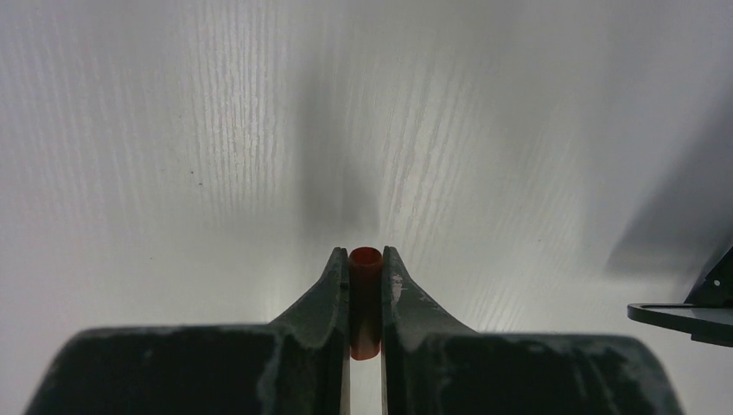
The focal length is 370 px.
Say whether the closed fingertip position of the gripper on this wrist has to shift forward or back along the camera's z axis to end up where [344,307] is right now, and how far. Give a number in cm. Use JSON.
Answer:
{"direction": "back", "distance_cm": 6.0}

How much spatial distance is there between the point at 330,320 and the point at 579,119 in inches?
5.03

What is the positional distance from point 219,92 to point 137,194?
0.05 meters

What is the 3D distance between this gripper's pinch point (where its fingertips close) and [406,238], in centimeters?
2.2

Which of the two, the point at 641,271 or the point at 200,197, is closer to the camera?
the point at 200,197

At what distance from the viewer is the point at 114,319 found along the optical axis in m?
0.16

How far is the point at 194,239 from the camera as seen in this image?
0.15 metres

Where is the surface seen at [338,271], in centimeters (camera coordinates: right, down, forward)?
(-1.0, 1.9, 11.3)

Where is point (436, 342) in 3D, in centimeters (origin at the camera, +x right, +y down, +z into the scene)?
(0.6, 1.2, 3.3)

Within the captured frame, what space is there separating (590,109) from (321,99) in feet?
0.34

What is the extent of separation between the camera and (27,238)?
0.461 feet

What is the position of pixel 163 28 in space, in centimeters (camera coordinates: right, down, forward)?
(-6.4, -5.6, 11.4)

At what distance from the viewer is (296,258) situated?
16.0 centimetres

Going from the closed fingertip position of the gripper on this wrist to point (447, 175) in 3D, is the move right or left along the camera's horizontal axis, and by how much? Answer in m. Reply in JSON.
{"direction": "right", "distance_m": 0.032}

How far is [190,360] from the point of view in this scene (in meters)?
0.03

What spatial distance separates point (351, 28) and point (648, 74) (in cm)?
11.5

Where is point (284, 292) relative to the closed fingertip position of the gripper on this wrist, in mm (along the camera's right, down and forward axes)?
(-38, 19, 19)

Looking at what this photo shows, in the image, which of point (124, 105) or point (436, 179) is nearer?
point (124, 105)

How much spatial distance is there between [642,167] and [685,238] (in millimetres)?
56

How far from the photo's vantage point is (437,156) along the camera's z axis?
14.6cm

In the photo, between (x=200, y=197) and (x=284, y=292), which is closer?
(x=200, y=197)

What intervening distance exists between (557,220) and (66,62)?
0.19 meters

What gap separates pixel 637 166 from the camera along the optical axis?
0.16m

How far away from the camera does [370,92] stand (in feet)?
0.43

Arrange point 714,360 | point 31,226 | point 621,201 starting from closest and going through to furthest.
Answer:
1. point 31,226
2. point 621,201
3. point 714,360

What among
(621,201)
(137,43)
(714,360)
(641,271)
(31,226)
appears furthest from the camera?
(714,360)

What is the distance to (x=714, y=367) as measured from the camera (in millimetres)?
243
